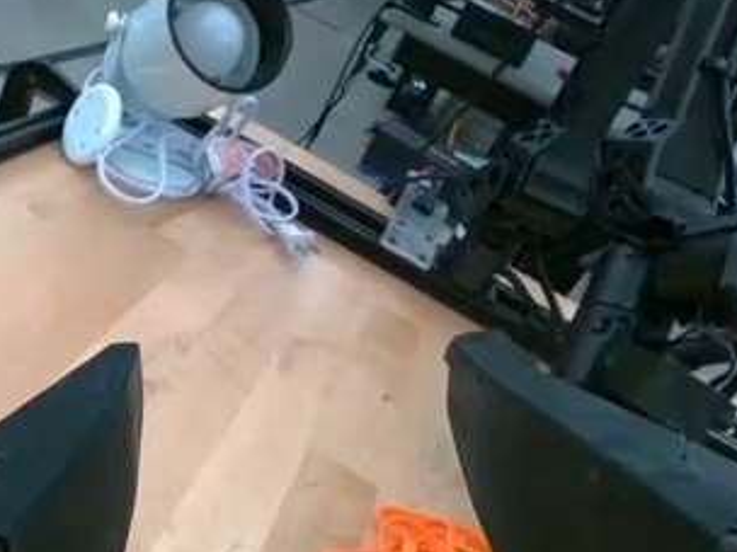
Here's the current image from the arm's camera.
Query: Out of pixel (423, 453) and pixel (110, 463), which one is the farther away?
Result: Pixel (423, 453).
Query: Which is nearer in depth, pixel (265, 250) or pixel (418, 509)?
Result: Pixel (418, 509).
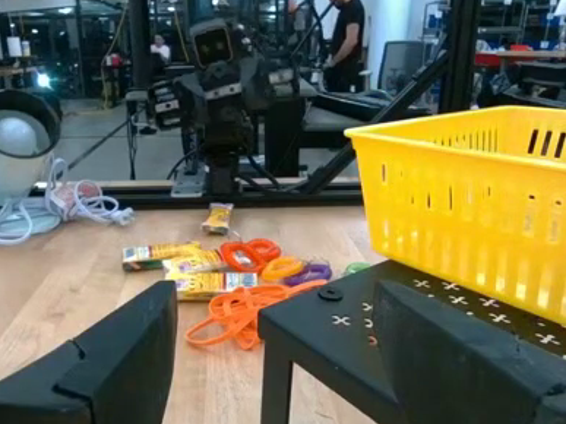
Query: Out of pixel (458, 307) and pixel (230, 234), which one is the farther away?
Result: Pixel (230, 234).
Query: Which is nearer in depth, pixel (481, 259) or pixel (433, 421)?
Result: Pixel (433, 421).
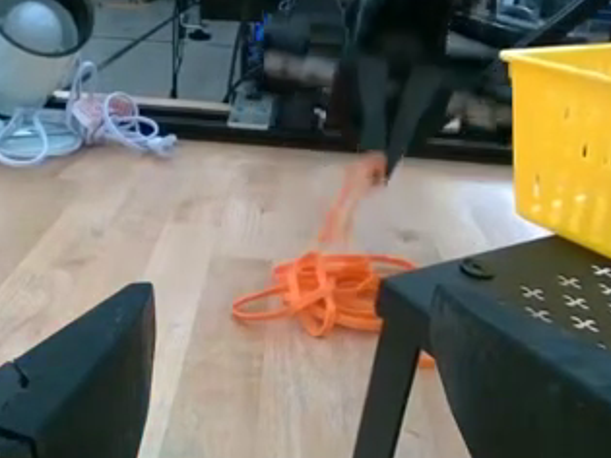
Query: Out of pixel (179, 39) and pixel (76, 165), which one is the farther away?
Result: Pixel (179, 39).
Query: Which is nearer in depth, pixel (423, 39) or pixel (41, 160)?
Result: Pixel (423, 39).
